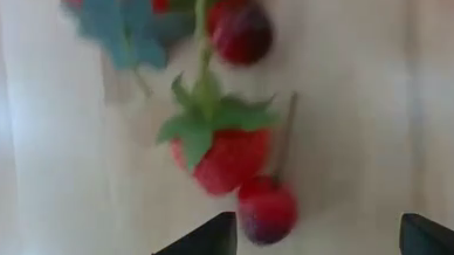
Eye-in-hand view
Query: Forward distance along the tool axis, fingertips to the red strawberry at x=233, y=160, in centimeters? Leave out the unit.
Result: 2.2
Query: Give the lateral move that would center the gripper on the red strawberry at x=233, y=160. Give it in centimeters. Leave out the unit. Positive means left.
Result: 2.7
